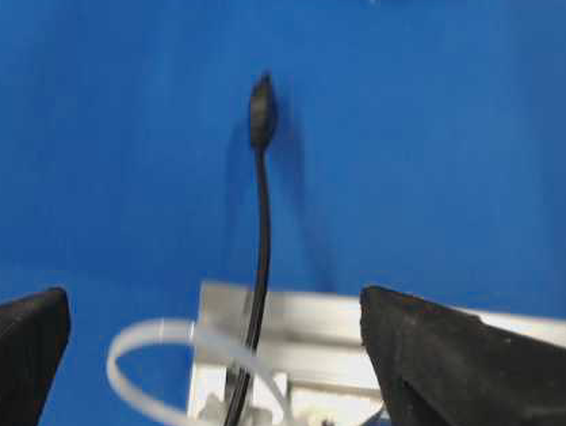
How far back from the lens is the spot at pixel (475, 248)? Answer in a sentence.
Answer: Along the camera's viewing axis, the spot at pixel (475, 248) is 31.8 cm out.
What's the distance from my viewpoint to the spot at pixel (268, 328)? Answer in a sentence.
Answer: The spot at pixel (268, 328) has a depth from the camera of 25.8 cm.
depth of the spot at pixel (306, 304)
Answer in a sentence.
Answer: The spot at pixel (306, 304) has a depth from the camera of 26.3 cm.
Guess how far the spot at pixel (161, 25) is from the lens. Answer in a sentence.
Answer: The distance between the lens and the spot at pixel (161, 25) is 36.6 cm.
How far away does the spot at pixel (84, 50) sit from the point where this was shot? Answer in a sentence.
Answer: The image puts the spot at pixel (84, 50) at a depth of 35.2 cm.
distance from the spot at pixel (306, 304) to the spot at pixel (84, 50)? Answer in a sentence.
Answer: The straight-line distance between the spot at pixel (306, 304) and the spot at pixel (84, 50) is 15.5 cm.
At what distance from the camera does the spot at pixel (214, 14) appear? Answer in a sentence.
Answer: The spot at pixel (214, 14) appears at a camera distance of 37.4 cm.
